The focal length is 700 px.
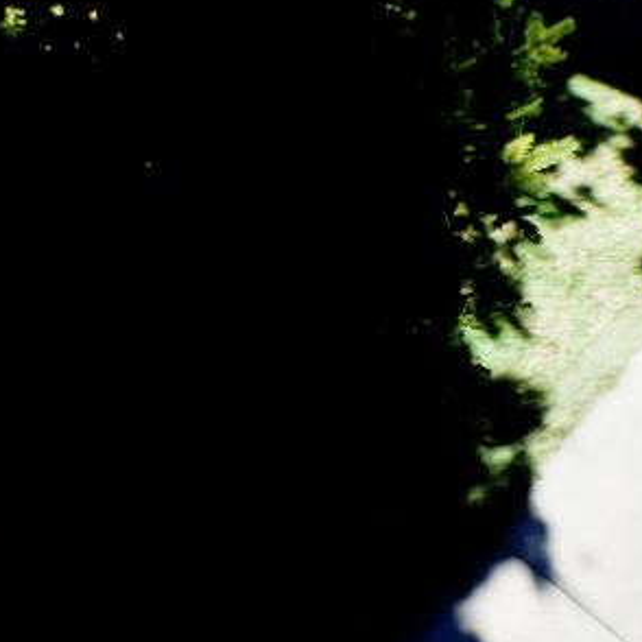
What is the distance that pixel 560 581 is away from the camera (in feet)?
13.3

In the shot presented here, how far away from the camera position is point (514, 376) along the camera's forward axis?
506cm

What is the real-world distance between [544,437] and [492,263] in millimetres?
1662

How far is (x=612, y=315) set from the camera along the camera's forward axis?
5.42m

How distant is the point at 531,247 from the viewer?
5855mm

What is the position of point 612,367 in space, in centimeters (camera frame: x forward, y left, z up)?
(498, -202, -34)

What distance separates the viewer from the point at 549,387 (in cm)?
499

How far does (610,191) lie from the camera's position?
248 inches

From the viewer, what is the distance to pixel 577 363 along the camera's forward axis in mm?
5091

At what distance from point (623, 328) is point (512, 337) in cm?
79

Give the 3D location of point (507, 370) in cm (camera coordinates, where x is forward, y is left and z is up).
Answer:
(509, -133, -36)

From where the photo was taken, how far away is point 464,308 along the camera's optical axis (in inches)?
210

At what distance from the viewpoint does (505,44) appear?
14.5 feet

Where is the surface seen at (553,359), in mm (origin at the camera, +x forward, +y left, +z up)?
(5158, -1671, -286)
